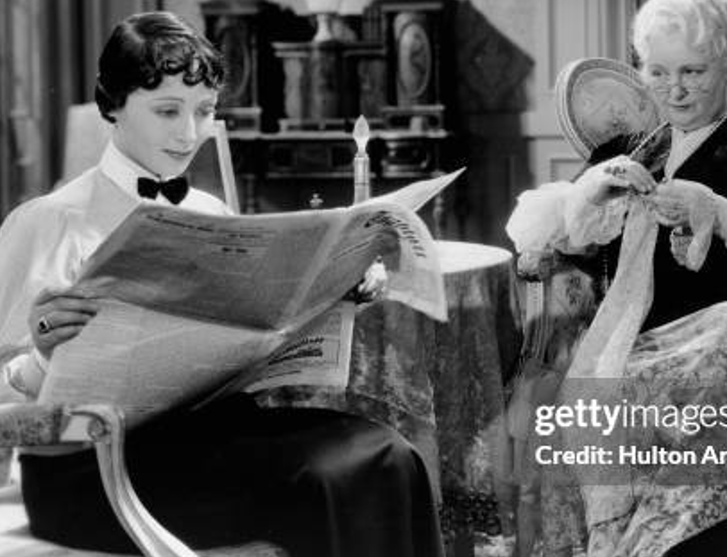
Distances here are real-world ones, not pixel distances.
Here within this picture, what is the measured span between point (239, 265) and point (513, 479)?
135 cm

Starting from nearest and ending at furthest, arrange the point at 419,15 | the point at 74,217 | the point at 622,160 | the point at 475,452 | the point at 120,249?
the point at 120,249
the point at 74,217
the point at 622,160
the point at 475,452
the point at 419,15

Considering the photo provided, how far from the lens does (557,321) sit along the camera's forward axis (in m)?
2.66

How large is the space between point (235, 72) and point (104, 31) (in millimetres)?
787

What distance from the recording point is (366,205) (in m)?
1.75

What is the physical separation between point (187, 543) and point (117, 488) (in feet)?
0.47

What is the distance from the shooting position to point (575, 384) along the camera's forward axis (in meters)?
2.39

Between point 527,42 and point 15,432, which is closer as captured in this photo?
point 15,432

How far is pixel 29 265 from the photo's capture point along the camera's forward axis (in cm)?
194

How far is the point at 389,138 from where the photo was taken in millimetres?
6861

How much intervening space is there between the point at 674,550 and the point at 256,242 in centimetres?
83

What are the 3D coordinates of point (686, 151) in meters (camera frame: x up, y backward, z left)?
(0.20, -2.42, -0.51)

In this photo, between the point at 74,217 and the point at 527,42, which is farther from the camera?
the point at 527,42

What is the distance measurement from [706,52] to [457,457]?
110cm

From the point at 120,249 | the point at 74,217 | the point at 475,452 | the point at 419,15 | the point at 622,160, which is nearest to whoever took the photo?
the point at 120,249

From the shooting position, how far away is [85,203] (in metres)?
2.01

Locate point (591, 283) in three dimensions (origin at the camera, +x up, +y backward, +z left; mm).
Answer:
(-9, -2647, -392)

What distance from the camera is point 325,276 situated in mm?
1835

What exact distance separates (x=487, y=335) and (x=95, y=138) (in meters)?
1.03

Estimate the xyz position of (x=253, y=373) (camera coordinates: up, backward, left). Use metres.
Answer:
(-0.12, -1.93, 0.14)

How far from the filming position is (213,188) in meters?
3.63

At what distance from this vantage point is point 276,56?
742cm
